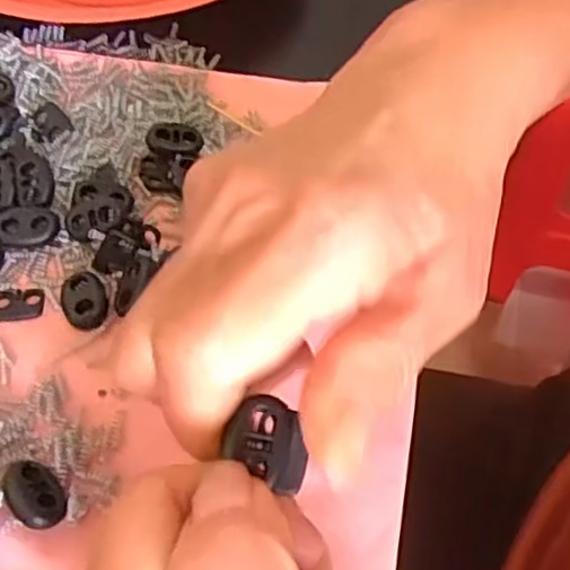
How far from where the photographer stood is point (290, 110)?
31.5 centimetres

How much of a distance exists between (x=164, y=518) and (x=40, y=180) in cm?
16.7

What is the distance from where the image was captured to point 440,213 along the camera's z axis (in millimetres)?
170

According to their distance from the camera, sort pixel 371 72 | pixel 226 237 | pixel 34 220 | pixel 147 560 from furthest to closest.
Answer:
pixel 34 220 → pixel 371 72 → pixel 226 237 → pixel 147 560

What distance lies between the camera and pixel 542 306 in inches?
45.51

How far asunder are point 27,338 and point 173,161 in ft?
0.280

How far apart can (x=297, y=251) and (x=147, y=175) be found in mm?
151

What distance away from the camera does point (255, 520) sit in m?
0.142

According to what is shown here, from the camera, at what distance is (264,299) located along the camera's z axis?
6.11 inches

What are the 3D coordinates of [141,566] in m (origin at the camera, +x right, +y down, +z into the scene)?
(-0.027, 0.052, 0.146)

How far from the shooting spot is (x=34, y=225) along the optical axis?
26.9 cm

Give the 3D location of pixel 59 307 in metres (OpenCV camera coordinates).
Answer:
(-0.077, 0.007, 0.264)

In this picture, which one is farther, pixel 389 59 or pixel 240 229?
pixel 389 59

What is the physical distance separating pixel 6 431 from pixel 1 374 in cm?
2.3

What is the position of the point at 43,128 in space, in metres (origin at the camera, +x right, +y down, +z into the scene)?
(-0.097, -0.063, 0.302)

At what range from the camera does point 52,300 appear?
26.5 cm

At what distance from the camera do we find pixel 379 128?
0.180m

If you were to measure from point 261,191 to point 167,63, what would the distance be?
18.6cm

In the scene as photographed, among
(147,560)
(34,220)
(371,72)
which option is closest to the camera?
(147,560)

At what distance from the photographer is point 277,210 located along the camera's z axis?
16.2 centimetres

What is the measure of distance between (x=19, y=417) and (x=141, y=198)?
0.093 m

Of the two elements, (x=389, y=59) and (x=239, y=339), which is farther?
(x=389, y=59)

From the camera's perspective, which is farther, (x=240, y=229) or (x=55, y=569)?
(x=55, y=569)
